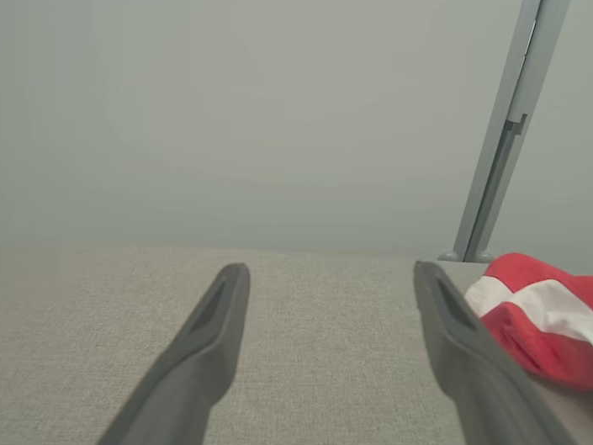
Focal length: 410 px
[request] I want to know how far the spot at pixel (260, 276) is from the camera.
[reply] Approximately 38.6cm.
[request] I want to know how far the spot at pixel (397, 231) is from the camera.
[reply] Approximately 73.3cm.
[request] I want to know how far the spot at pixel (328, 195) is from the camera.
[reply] Approximately 70.3cm.
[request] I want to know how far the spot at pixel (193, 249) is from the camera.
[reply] Approximately 44.1cm.
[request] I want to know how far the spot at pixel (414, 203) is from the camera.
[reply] Approximately 71.2cm.
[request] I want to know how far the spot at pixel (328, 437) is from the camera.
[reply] Approximately 22.1cm.
